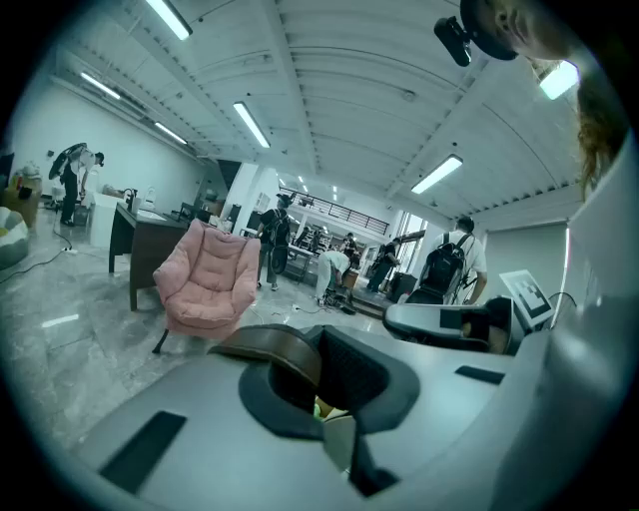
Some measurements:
Q1. Find the real distance, not the image one, between point (x=342, y=147) and point (x=366, y=257).
A1. approximately 378 cm

Q2. Estimate depth: point (x=342, y=147).
A2. approximately 245 cm

Q3. How far from the camera would you say point (x=332, y=223) is?
A3. approximately 486 cm

Q4. Please report the distance between the lens and point (x=261, y=149).
A4. approximately 336 cm

